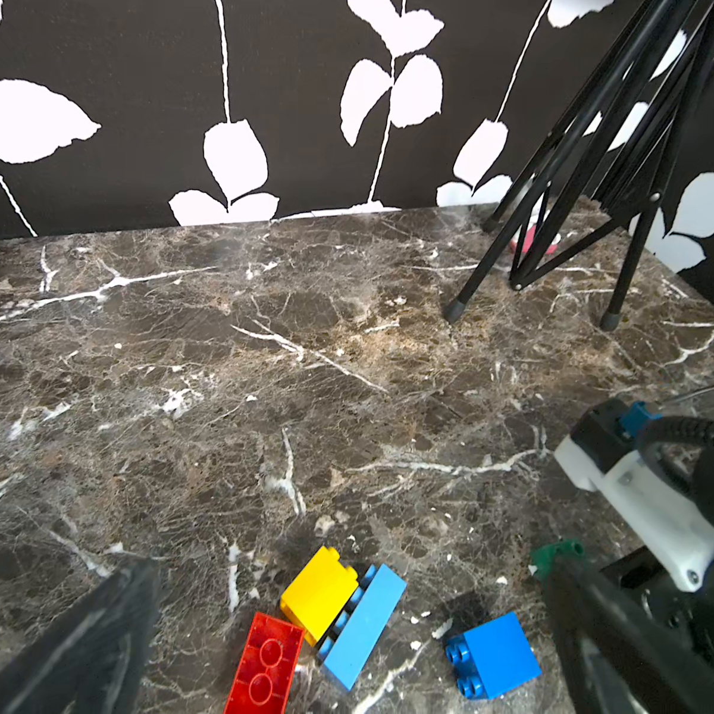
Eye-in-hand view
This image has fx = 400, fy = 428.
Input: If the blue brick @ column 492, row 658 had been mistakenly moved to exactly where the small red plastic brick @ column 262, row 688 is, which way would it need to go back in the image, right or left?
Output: Right.
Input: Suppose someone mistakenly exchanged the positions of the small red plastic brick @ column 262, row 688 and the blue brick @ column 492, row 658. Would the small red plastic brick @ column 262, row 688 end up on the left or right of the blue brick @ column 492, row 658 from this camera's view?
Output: Right.
